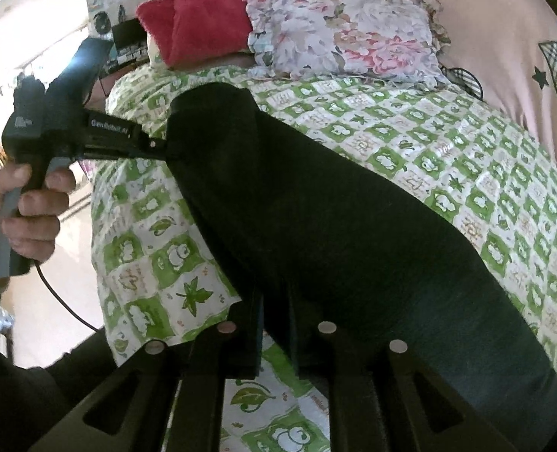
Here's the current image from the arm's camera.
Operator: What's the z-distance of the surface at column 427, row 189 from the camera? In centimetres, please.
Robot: 21.0 centimetres or so.
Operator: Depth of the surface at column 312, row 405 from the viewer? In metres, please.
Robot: I'd say 0.110 metres.
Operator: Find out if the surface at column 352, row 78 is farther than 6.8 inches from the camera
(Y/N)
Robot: Y
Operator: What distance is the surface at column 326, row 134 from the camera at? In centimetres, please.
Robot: That's 27.6 centimetres.
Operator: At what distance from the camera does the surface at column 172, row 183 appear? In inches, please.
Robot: Approximately 9.2 inches.
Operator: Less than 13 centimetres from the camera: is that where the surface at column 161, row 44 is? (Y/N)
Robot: N
